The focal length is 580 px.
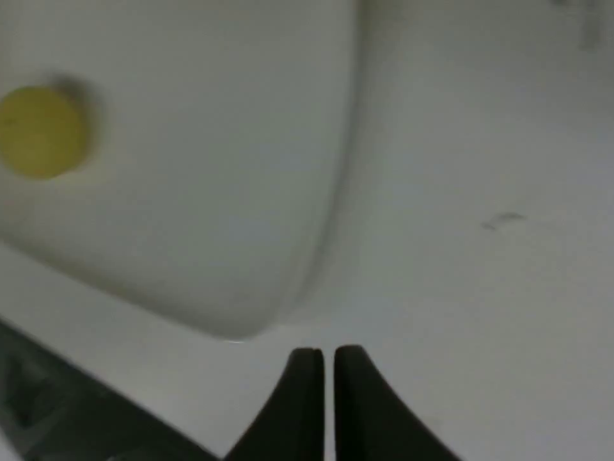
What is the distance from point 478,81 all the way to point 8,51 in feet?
0.947

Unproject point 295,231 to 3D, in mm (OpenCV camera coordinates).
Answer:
(-6, 1, 303)

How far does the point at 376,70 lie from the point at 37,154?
185 millimetres

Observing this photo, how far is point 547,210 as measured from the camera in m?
0.267

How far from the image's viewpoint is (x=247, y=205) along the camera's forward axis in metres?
0.310

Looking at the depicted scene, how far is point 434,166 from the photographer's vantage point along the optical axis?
285 millimetres

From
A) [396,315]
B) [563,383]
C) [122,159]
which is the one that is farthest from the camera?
[122,159]

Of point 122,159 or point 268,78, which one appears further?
point 122,159

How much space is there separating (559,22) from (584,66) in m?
0.024

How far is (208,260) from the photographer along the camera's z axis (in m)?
0.316

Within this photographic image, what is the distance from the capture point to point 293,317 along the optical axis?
0.986 ft

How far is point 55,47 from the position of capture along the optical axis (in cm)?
35.8

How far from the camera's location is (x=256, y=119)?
1.023ft

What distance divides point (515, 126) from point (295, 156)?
0.356 ft

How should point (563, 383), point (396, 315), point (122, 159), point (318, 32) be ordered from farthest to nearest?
point (122, 159), point (318, 32), point (396, 315), point (563, 383)

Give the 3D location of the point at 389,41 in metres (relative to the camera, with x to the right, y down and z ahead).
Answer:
(0.042, -0.096, 0.297)

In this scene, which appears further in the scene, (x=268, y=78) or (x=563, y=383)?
(x=268, y=78)

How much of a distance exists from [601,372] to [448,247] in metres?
0.085

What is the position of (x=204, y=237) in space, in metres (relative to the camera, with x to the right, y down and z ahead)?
(-0.056, 0.004, 0.318)

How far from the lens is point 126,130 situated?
339mm

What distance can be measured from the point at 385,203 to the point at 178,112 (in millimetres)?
129

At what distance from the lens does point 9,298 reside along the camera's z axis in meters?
0.361
